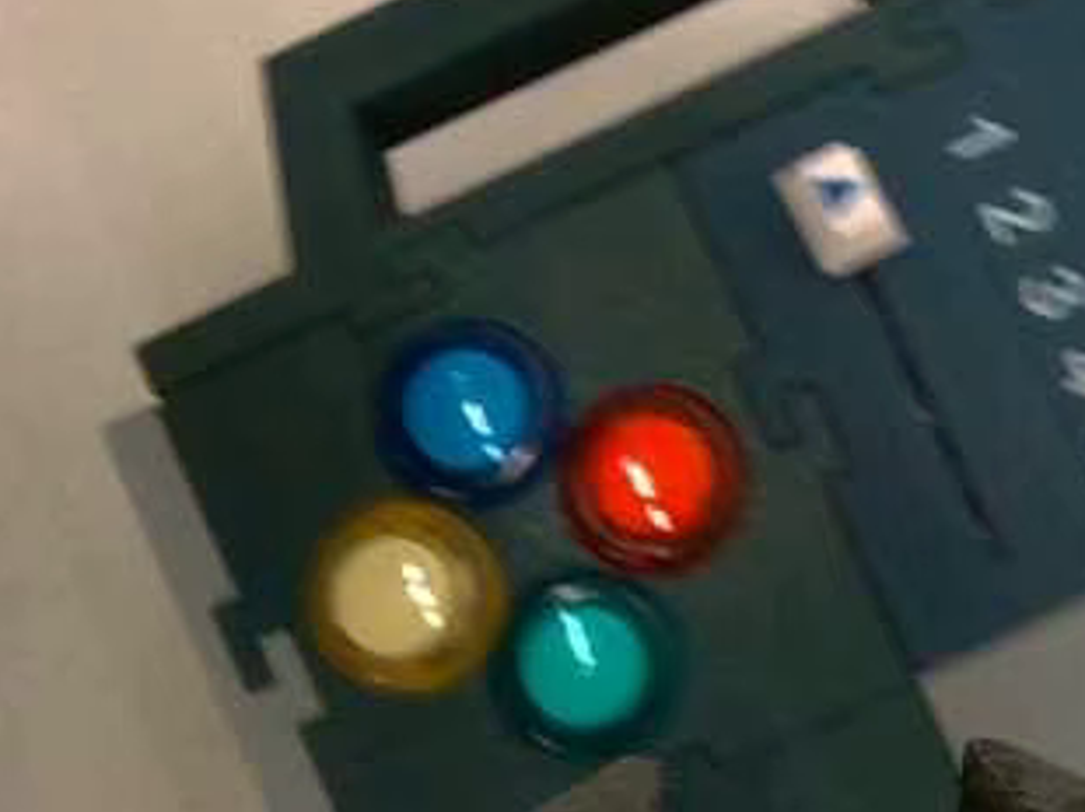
Which direction, right or left as seen by the camera, moves the teal button at pixel [586, 670] horizontally farther from the yellow button at pixel [404, 600]? Right
If you cut out the yellow button at pixel [404, 600] and the teal button at pixel [586, 670] and pasted them in a row reversing their left-to-right order, which would be leftmost, the yellow button at pixel [404, 600] or the teal button at pixel [586, 670]? The teal button
